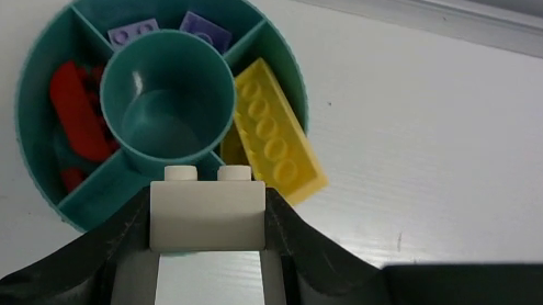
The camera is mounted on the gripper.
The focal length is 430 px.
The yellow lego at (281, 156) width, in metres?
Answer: It measures about 0.032 metres.
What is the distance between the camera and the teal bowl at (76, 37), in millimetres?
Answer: Approximately 245 millimetres.
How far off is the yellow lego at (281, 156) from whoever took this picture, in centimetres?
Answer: Its depth is about 21.7 centimetres.
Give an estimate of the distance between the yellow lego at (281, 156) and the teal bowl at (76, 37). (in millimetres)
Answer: I'd say 135 millimetres.
